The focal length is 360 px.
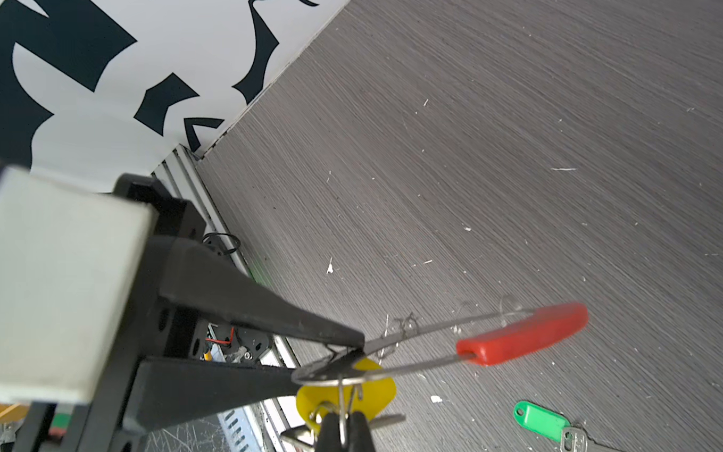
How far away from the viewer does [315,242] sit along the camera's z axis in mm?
491

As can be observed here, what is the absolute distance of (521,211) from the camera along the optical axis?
408 mm

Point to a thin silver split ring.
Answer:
[341,396]

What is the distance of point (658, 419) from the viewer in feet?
1.050

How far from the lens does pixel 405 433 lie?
384 millimetres

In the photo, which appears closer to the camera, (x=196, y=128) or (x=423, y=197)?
(x=423, y=197)

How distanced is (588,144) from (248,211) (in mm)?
454

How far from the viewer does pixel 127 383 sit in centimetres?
10.4

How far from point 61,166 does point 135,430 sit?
0.643 meters

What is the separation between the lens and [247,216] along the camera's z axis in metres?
0.548

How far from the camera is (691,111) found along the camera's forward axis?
37.9cm

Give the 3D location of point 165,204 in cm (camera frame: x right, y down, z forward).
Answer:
(-8.0, -0.8, 14.1)

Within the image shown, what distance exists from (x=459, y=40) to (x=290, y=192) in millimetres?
311

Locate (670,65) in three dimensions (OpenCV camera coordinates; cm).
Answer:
(32.7, -16.0, 39.8)

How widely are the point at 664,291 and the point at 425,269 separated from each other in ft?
0.720

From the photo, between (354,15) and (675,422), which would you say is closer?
(675,422)

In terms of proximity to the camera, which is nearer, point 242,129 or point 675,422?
point 675,422

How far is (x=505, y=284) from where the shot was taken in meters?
0.393
